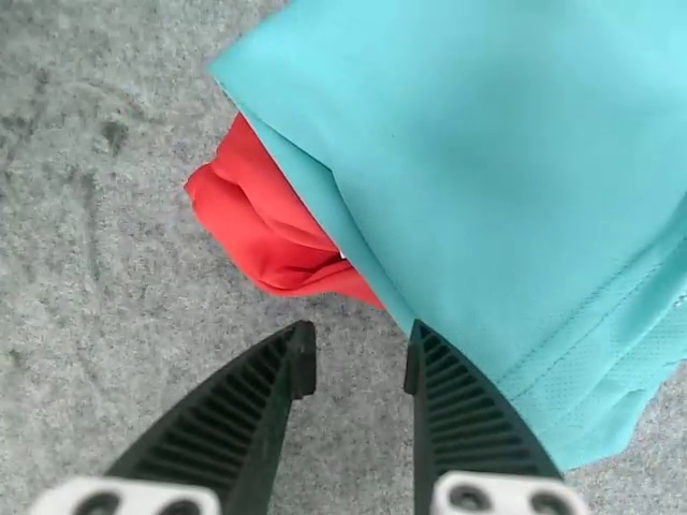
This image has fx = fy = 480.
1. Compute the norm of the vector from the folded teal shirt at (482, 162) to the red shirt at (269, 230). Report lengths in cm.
7
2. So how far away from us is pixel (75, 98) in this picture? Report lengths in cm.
20
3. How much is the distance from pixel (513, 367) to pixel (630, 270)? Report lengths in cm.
5
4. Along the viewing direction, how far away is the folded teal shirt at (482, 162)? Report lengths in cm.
15
